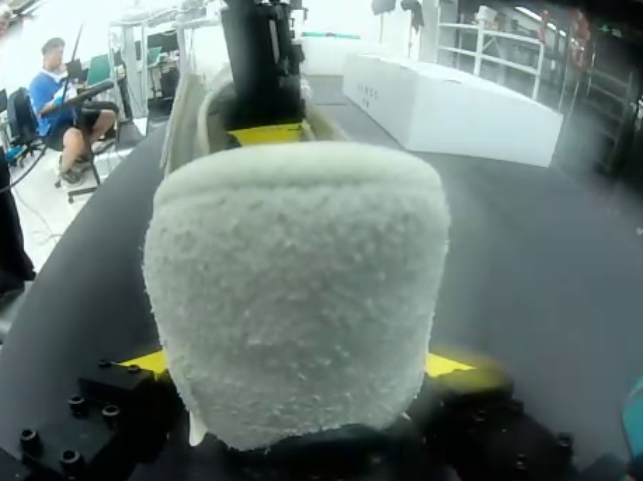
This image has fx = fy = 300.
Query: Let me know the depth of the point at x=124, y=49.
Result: That's 1.283 m.
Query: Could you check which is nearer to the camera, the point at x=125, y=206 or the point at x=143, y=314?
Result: It's the point at x=143, y=314.
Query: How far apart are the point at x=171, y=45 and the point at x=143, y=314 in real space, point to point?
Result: Approximately 3.765 m.
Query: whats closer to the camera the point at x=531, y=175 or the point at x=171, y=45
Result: The point at x=531, y=175 is closest.
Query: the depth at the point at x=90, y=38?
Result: Depth: 2.347 m.
